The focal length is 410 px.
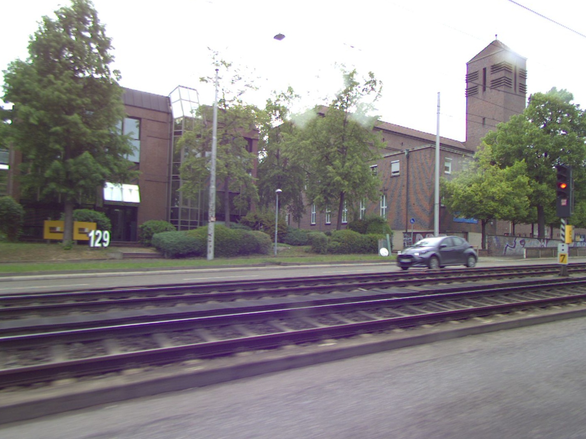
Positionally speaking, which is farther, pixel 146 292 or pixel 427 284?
pixel 427 284

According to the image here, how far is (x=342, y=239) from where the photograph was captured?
94.4 ft

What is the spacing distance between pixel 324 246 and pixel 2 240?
1986 cm

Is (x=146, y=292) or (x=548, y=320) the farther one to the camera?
(x=146, y=292)

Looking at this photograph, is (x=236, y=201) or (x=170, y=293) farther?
(x=236, y=201)

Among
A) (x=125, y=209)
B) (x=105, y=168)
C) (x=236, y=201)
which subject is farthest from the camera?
(x=125, y=209)

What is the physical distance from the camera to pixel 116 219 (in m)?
33.1

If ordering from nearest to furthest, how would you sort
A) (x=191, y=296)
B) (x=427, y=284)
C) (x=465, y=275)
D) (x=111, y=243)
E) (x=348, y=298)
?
(x=191, y=296), (x=348, y=298), (x=427, y=284), (x=465, y=275), (x=111, y=243)

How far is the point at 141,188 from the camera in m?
29.4

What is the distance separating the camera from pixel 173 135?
3091cm

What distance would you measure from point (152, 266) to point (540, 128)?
1489 inches

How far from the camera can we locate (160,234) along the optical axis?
2269cm

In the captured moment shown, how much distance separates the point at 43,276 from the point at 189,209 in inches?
725

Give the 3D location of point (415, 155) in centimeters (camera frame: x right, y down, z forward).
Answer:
(1175, -588, 3993)

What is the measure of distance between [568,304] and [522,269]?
792 cm

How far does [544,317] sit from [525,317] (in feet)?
1.24

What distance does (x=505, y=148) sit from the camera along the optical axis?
43.2 meters

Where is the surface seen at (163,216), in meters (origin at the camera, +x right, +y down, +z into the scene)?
(-9.86, -0.21, 30.18)

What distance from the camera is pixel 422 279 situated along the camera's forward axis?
1191 centimetres

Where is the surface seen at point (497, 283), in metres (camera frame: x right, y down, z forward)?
(5.27, 1.60, 10.80)

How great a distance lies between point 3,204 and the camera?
2317 cm

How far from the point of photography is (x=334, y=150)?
30950mm

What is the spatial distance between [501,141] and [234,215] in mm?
28080
